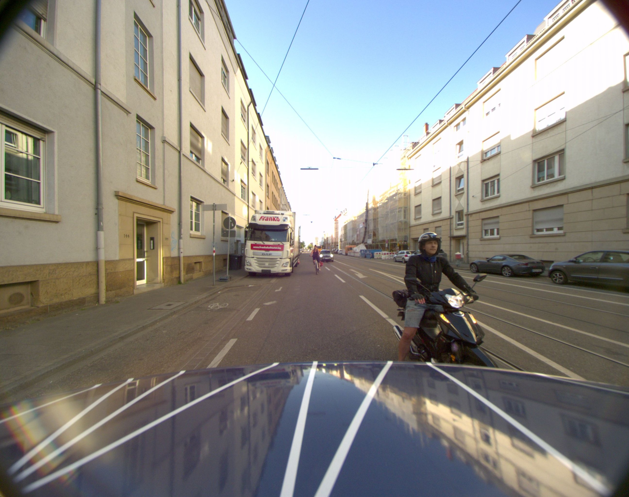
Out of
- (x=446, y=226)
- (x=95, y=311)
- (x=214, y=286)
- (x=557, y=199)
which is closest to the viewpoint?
(x=95, y=311)

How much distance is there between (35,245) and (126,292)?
2525 mm

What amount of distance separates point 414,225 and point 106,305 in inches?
1216

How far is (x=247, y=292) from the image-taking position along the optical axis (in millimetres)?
8500

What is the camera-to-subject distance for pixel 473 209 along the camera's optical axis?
766 inches

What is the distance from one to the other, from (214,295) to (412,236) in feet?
93.8

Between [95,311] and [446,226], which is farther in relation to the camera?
[446,226]

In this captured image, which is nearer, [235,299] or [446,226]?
[235,299]

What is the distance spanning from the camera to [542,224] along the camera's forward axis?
14.0 m

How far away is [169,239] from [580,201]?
798 inches

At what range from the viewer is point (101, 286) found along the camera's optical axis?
5.58 metres

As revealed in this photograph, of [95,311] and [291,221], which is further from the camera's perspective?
[291,221]

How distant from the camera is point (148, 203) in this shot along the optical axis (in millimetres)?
7451

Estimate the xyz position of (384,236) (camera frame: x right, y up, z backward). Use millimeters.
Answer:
(11320, 2343, -36323)

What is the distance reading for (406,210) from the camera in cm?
3104

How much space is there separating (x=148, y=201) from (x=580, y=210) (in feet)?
66.8

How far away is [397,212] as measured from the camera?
31020mm

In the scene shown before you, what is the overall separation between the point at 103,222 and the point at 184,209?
398 cm

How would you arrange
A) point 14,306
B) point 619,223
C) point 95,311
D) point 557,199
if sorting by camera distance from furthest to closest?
1. point 557,199
2. point 619,223
3. point 95,311
4. point 14,306

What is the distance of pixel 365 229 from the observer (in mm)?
48060

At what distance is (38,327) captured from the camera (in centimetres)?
429

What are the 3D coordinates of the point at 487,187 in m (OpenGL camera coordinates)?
(15.45, 5.64, -19.81)

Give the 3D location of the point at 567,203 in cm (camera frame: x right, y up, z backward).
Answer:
(1419, 265, -1246)
